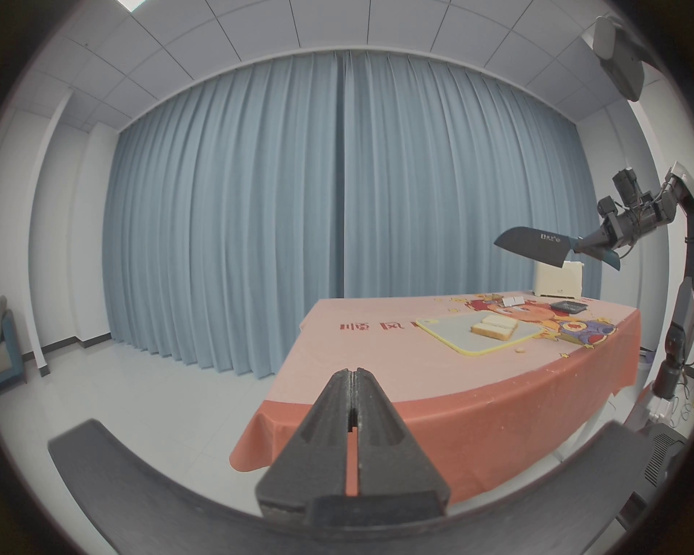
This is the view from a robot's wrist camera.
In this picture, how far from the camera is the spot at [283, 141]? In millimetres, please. 1133 mm
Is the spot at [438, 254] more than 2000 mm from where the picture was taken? no
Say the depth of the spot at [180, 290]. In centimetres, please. 124.5 cm
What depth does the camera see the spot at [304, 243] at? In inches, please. 47.0 in
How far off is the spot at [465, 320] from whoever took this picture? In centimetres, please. 41.8 cm
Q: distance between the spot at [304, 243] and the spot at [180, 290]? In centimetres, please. 115.1 cm
